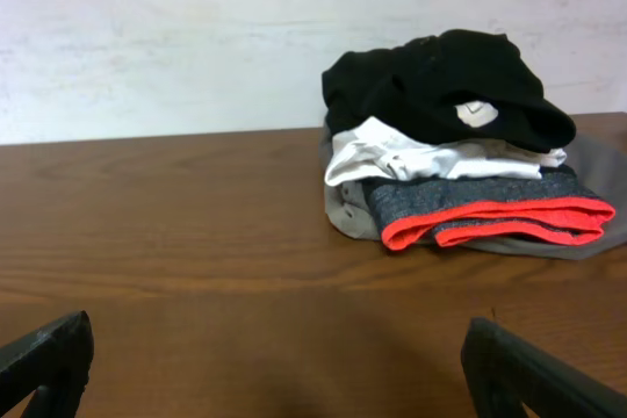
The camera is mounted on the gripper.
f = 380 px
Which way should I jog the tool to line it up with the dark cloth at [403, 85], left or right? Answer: right
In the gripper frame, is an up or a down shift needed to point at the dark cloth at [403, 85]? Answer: up
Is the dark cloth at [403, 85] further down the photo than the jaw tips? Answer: no
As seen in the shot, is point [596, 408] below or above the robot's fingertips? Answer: below
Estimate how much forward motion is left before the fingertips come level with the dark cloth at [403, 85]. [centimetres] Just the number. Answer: 26.0
